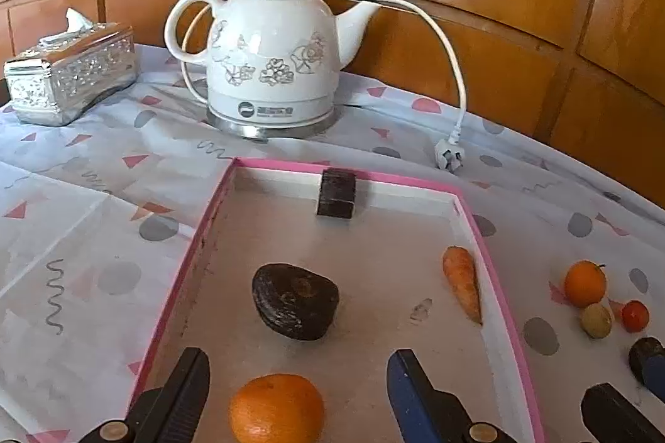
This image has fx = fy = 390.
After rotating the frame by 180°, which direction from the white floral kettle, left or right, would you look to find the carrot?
Left.
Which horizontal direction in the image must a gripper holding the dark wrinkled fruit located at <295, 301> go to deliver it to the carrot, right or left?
Right.
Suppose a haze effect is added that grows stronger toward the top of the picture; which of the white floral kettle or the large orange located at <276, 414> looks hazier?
The white floral kettle.
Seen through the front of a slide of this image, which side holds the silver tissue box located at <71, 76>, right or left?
Left.
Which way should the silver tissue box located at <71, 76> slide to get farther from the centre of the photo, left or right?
Left.
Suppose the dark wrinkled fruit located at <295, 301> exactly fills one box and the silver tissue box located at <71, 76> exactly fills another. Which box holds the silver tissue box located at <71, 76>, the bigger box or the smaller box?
The bigger box.
